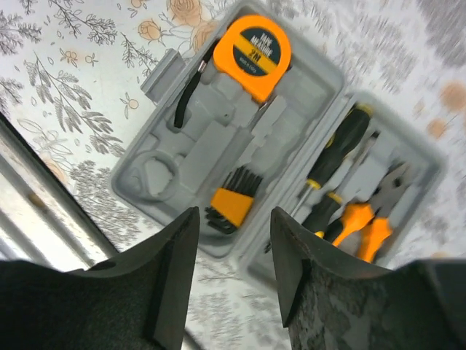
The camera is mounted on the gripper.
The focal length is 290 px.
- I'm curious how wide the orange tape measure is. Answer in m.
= 0.058
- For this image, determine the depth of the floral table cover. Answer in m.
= 0.241
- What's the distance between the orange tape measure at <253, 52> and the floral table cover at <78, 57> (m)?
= 0.149
